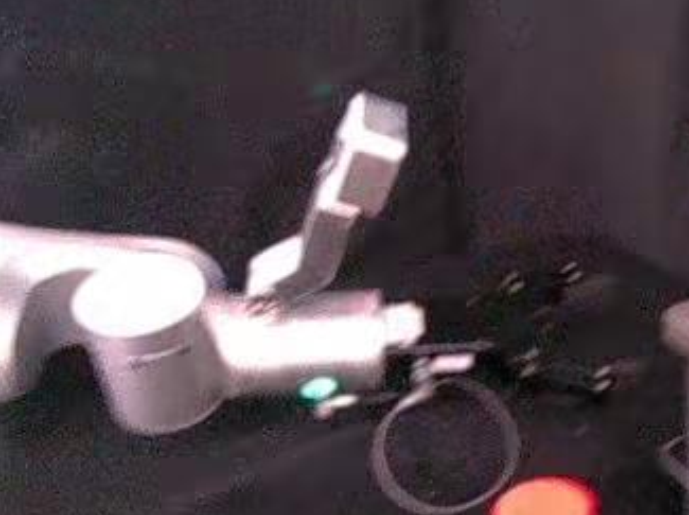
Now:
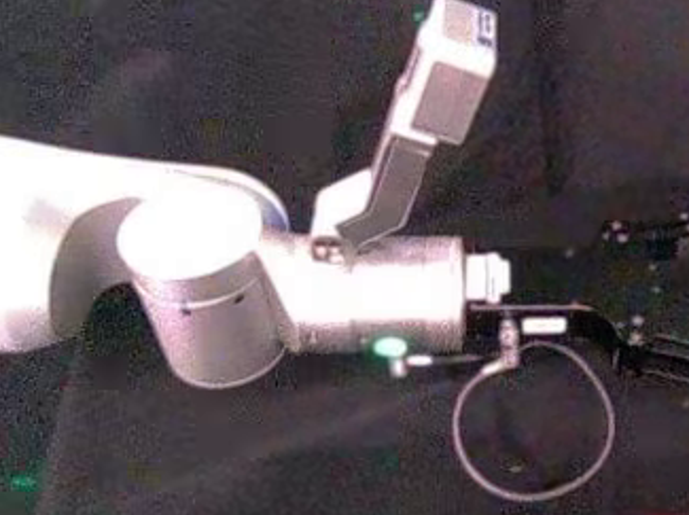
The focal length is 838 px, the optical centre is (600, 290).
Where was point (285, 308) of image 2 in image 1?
[225, 357]
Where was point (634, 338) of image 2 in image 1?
[529, 369]
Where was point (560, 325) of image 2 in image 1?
[467, 362]
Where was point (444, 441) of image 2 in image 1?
[363, 470]
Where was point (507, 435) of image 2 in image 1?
[422, 459]
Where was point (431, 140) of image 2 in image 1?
[352, 213]
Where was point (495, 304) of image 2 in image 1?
[410, 346]
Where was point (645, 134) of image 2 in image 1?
[537, 197]
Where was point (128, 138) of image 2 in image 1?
[43, 214]
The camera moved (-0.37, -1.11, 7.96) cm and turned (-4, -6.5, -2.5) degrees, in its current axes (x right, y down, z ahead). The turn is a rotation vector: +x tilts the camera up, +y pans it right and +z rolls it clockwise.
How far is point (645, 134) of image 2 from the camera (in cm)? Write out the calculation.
Same point in image 1: (537, 197)
Lens distortion: small
Without the rotation = (537, 197) rotated by (4, 6.5, 2.5) degrees = (637, 137)
Shift in x = 637 - 645 = -8 px, too small to triangulate
Depth ≈ 88.5 cm
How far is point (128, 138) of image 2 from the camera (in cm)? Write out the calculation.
Same point in image 1: (43, 214)
Lens distortion: too large to triangulate
Depth ≈ 73.2 cm
